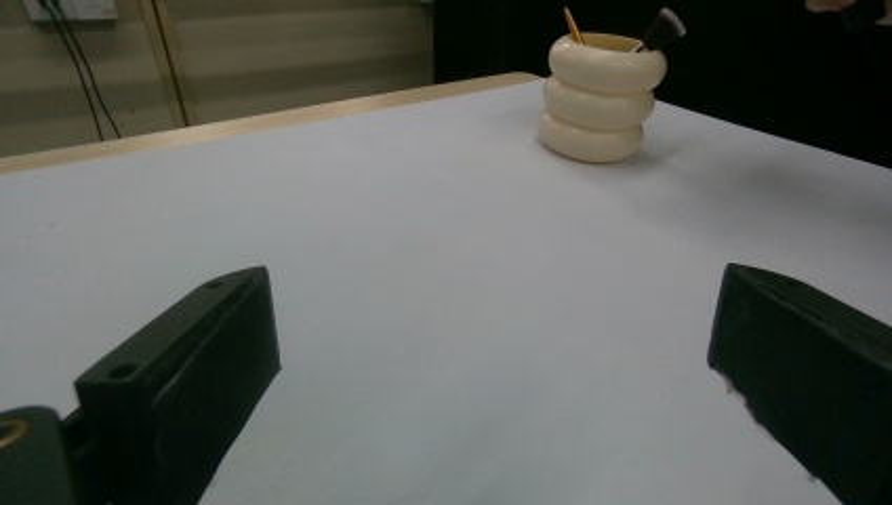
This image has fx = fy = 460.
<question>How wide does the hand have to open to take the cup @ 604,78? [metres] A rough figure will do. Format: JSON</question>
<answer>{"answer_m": 0.09}</answer>
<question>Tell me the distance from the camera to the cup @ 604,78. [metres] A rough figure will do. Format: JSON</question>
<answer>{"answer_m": 0.38}</answer>
